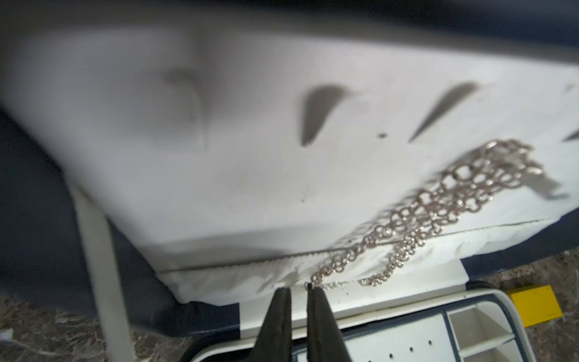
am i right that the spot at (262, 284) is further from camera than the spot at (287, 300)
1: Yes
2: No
1: Yes
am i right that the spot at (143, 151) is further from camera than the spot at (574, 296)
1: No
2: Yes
1: No
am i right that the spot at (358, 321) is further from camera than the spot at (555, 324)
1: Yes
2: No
2: No
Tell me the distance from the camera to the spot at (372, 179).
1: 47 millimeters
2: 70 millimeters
2: 70 millimeters
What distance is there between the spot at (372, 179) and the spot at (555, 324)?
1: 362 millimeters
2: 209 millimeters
1: 362 millimeters
